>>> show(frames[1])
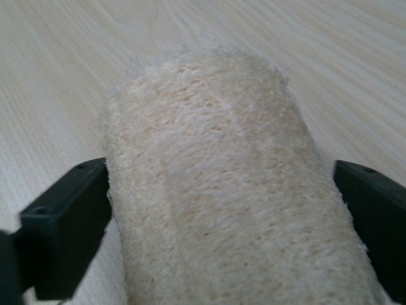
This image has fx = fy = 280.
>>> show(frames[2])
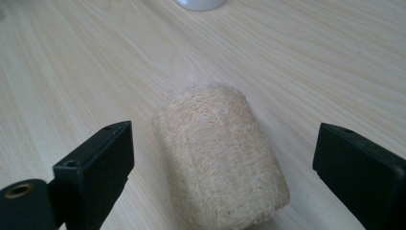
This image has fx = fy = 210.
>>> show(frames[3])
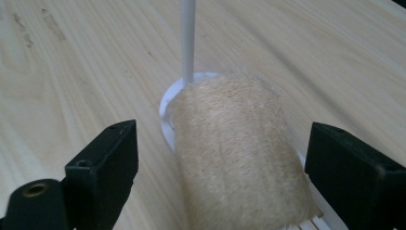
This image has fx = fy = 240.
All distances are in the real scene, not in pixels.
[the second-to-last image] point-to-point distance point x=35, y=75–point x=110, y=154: 201 mm
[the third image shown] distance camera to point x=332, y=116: 187 mm
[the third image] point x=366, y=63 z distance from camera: 217 mm
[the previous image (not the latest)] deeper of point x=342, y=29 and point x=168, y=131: point x=342, y=29
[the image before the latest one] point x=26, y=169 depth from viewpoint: 159 mm
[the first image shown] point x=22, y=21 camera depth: 163 mm
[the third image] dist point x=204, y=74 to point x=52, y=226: 163 mm
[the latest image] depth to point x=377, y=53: 224 mm
